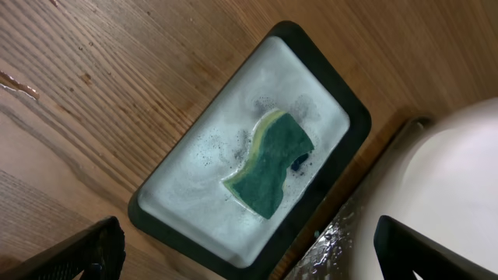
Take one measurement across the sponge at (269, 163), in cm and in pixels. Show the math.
True span ≈ 11.4 cm
Opposite edges: (245, 203), (295, 122)
Span in the image = √((295 − 245)² + (203 − 122)²) = 95 px
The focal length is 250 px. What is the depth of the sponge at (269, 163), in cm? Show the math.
Depth = focal length × true span ÷ span in the image = 250 × 11.4 ÷ 95 = 30.0 cm
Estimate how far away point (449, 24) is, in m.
0.423
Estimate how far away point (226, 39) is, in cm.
29.3
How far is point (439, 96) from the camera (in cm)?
43.3
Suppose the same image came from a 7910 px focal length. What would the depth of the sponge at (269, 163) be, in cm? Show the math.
Depth = focal length × true span ÷ span in the image = 7910 × 11.4 ÷ 95 = 949.2 cm
